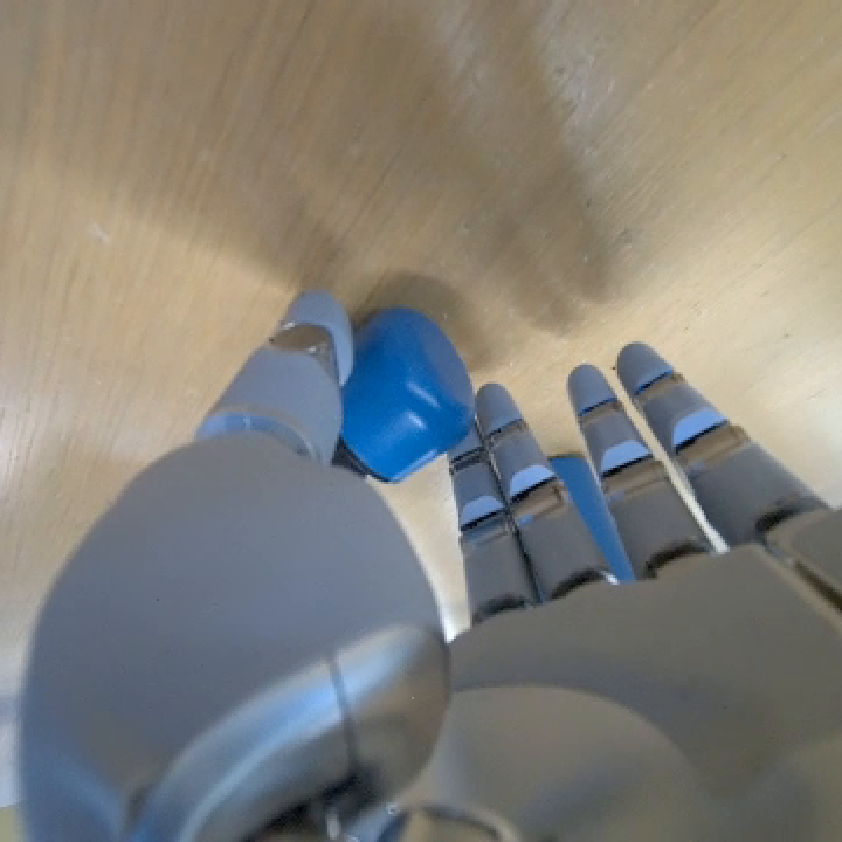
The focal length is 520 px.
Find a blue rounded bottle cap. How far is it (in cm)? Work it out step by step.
Location: (408, 389)
Edges: (406, 309), (406, 475)
Size in pixels = 475 - 309 = 166 px
True size ≈ 4.4 cm
Depth = focal length · true size / size in pixels = 520 · 4.4 / 166 = 13.8 cm
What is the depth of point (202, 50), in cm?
9.3
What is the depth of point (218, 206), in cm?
11.7
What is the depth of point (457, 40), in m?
0.103
